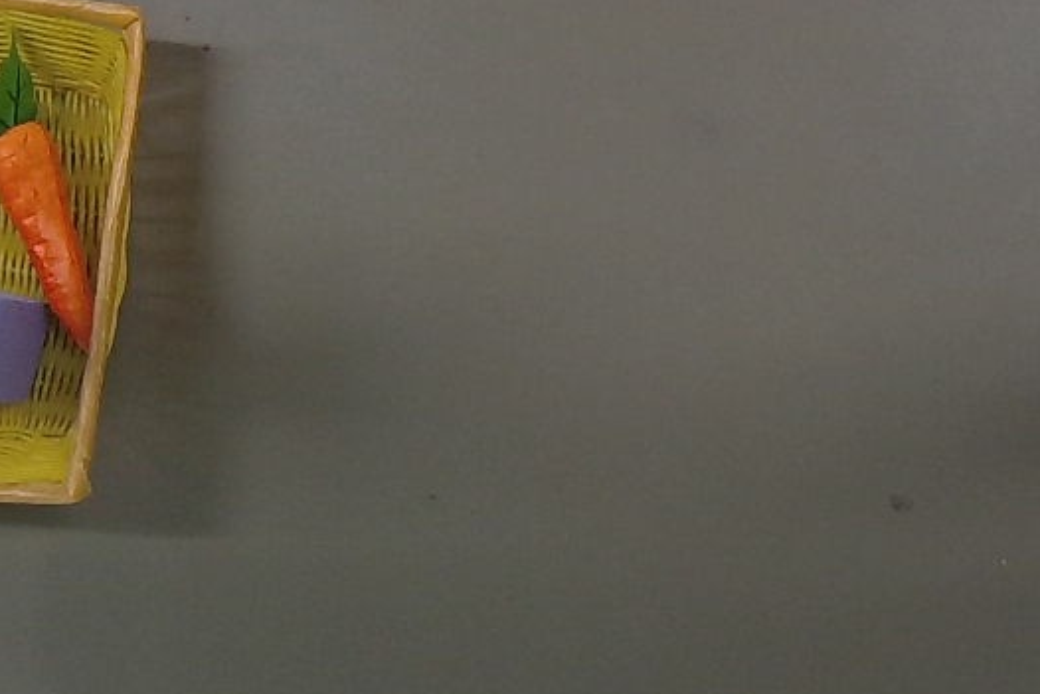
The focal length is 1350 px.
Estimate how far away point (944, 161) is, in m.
0.852
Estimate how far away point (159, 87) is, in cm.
85.5
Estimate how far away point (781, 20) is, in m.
0.864
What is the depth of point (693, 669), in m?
0.831
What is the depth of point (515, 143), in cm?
85.6
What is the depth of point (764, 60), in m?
0.855
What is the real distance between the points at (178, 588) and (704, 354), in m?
0.353
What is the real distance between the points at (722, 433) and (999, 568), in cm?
19.0
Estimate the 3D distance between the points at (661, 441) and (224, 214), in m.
0.308
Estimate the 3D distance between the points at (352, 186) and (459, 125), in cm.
7.7
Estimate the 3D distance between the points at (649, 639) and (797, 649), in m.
0.091
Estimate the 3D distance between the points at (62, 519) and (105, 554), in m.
0.034
